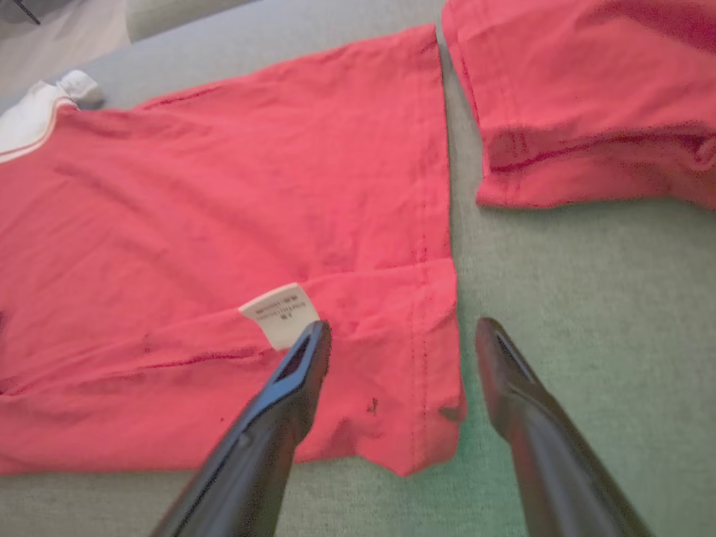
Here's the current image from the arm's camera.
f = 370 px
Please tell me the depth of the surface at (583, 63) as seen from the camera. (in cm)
~14.7 centimeters
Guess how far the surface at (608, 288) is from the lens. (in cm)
~14.8 centimeters
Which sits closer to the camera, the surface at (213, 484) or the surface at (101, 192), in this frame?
the surface at (213, 484)
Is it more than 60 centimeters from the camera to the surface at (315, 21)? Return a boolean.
false
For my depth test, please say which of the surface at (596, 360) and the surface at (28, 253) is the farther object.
the surface at (28, 253)
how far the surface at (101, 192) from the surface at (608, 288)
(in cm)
~31.8 centimeters
